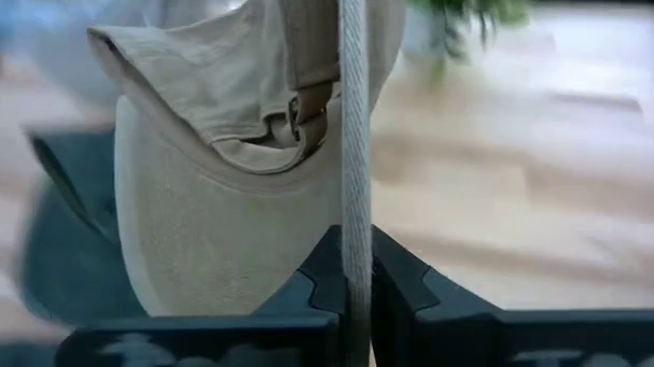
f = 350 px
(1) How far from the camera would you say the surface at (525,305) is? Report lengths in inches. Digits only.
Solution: 10.5
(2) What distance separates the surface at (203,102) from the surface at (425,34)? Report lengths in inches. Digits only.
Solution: 8.7
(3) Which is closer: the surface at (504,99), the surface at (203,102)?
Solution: surface at (203,102)
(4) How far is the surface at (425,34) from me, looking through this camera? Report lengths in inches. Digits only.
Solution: 12.9
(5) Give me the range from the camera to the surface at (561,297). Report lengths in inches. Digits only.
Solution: 10.4
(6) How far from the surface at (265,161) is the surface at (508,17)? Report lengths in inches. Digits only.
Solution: 11.1
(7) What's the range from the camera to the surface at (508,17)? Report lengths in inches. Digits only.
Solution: 12.8
